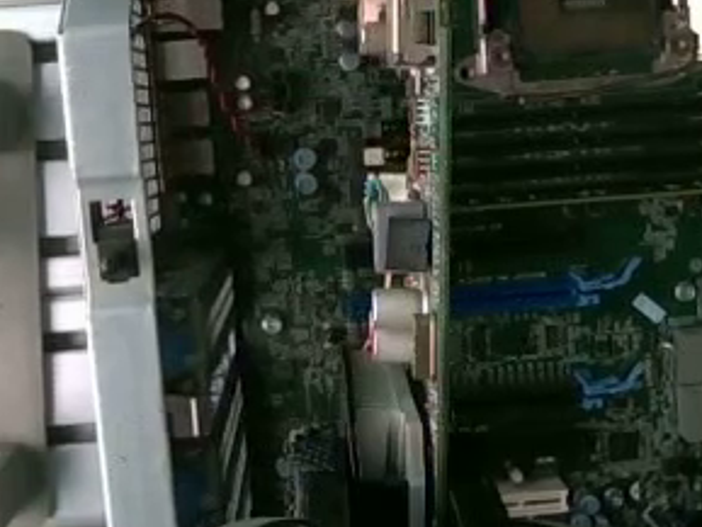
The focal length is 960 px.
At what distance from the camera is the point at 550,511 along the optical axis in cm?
38.2

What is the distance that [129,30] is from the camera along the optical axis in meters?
0.218

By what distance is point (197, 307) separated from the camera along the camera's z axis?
0.891 ft

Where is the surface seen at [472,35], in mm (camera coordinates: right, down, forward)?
(47, -88, 365)

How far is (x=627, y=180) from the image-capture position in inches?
14.70

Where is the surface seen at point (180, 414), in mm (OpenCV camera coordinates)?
(-48, 42, 274)

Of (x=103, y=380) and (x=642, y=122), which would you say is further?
(x=642, y=122)

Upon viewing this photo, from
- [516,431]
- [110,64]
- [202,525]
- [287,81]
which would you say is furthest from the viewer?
[516,431]

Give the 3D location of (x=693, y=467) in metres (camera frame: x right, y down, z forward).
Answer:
(0.139, 0.082, 0.395)

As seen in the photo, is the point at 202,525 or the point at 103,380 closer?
the point at 103,380

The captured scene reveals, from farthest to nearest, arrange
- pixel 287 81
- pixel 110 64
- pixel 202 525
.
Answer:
1. pixel 287 81
2. pixel 202 525
3. pixel 110 64

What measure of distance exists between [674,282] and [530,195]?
0.069 meters

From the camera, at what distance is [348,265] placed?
0.377 metres

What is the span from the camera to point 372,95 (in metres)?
0.368

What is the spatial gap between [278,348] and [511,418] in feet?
0.320

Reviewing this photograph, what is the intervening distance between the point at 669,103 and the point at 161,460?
245 millimetres

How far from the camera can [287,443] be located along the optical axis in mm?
387

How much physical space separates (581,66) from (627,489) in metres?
0.172

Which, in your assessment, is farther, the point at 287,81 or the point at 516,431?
the point at 516,431

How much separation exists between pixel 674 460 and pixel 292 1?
239 mm

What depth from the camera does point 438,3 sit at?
5.54 inches

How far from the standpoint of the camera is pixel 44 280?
39.4 centimetres

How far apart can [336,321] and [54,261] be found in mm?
119
